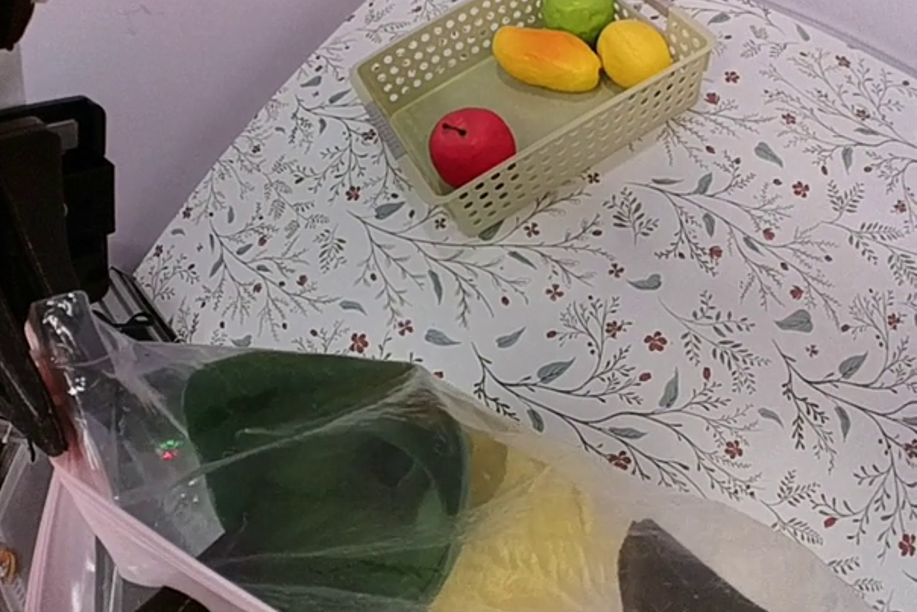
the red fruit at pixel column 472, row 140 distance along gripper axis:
36.9 cm.
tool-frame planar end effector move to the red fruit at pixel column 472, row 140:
Right by 3.3 cm, up by 2.2 cm.
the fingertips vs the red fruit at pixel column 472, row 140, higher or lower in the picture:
Lower.
